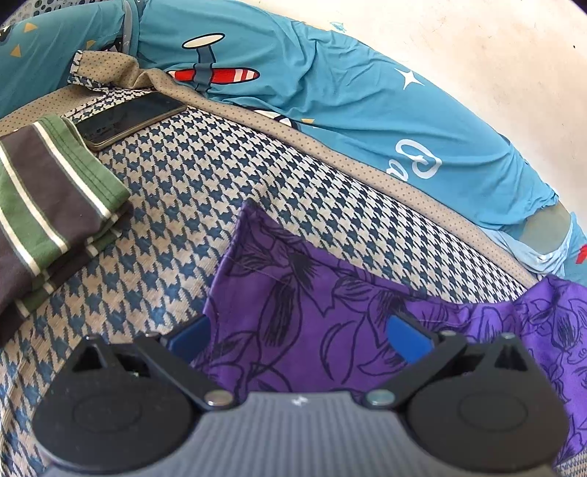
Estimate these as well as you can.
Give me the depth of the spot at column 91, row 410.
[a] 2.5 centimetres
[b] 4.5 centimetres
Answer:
b
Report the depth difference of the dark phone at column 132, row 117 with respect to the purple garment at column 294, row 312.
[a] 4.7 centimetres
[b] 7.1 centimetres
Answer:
b
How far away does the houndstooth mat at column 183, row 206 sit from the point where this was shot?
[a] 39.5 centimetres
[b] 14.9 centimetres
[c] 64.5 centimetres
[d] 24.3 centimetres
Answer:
d
